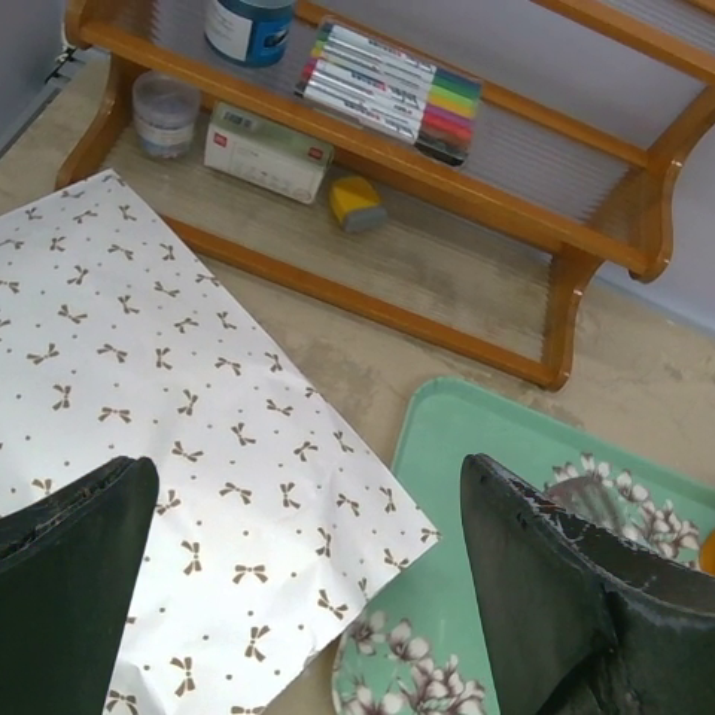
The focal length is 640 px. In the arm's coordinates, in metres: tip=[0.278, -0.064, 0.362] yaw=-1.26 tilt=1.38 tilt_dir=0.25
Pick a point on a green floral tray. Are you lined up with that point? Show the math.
Green floral tray: at (413, 662)
Spot straight below the gripper: (205, 609)
Offset right in the picture ≈ 0.169 m
Offset up in the picture ≈ -0.008 m
Picture right, in the arm's axes = (cos(yaw), sin(yaw)) = (cos(-1.26), sin(-1.26)) = (0.306, -0.952)
Picture up, in the arm's axes = (-sin(yaw), cos(yaw)) = (0.952, 0.306)
Move = offset right · picture right + offset up · picture up = 0.169 · (0.306, -0.952) + (-0.008) · (0.952, 0.306) = (0.044, -0.163) m
Goal = tip + move = (0.278, -0.064) + (0.044, -0.163) = (0.322, -0.227) m
Length of the move = √(0.044² + (-0.163)²) = 0.169 m
Lined up (within 0.02 m)? 0.169 ≥ 0.02, so no
